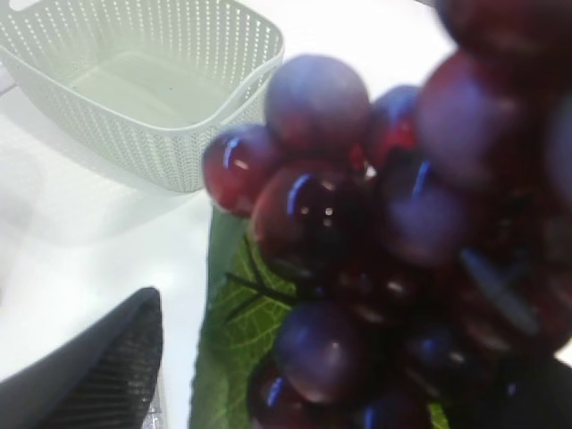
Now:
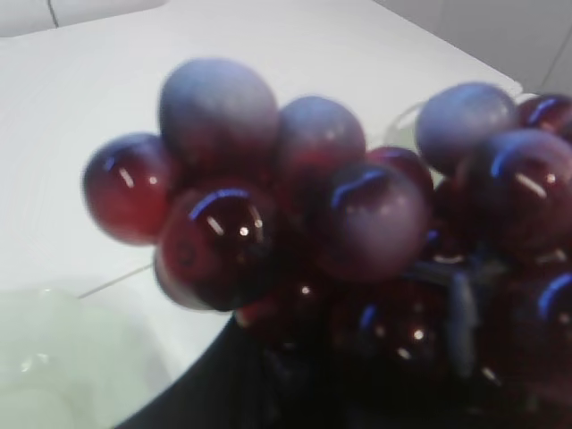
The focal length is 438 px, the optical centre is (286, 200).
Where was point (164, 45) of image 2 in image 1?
out of view
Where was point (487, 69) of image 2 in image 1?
out of view
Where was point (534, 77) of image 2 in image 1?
out of view
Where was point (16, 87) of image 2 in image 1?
out of view
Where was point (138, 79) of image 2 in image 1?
out of view
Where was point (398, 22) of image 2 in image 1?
out of view
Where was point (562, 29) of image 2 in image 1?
out of view
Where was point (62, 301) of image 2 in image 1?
out of view
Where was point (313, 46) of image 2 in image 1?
out of view
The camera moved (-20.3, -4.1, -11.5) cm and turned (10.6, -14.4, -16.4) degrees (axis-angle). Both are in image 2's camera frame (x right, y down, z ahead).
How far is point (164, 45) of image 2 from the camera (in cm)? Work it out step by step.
In image 1: out of view, so can't triangulate
Estimated depth ≈ 78.1 cm
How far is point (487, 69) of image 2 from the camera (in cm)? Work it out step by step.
In image 1: out of view, so can't triangulate
Estimated depth ≈ 81.0 cm
